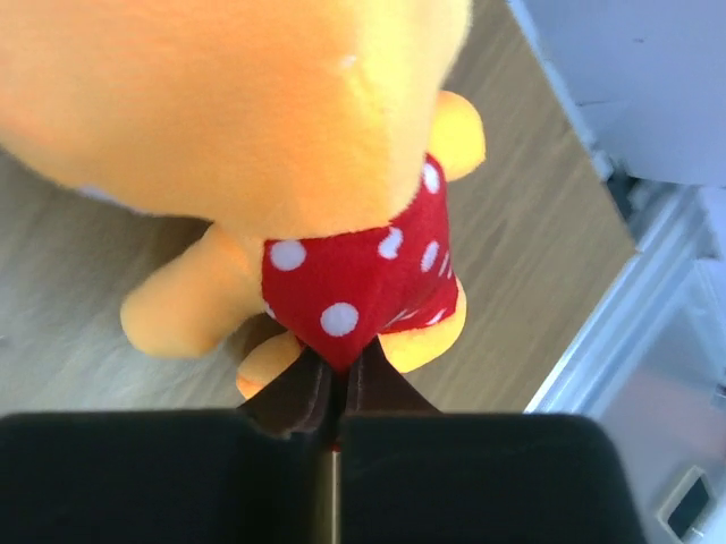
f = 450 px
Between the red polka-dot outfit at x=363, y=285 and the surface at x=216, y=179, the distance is 0.038 m.
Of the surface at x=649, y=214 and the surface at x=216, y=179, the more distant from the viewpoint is the surface at x=649, y=214.
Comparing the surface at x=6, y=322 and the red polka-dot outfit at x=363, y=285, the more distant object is the surface at x=6, y=322.
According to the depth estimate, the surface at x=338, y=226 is 0.088 m from the camera.
